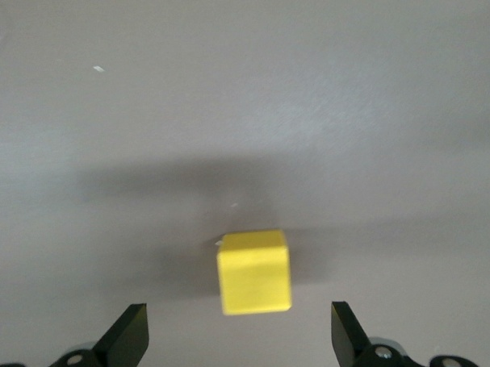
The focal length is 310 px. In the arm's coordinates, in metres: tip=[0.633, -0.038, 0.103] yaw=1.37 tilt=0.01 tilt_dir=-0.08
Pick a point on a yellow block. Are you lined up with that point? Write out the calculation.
Yellow block: pixel (252, 258)
Spot straight below the gripper: (244, 261)
Error right in the image ≈ 0.005 m
Error up in the image ≈ 0.003 m
Image right, in the arm's axes = (cos(yaw), sin(yaw)) = (cos(1.37), sin(1.37)) = (0.199, 0.980)
Image up, in the arm's axes = (-sin(yaw), cos(yaw)) = (-0.980, 0.199)
Move = error right · image right + error up · image up = 0.005 · (0.199, 0.980) + 0.003 · (-0.980, 0.199) = (-0.002, 0.005) m
New position = tip + move = (0.633, -0.038) + (-0.002, 0.005) = (0.631, -0.033) m
Length of the move = √((-0.002)² + 0.005²) = 0.005 m
Lined up (within 0.02 m)? 0.005 < 0.02, so yes
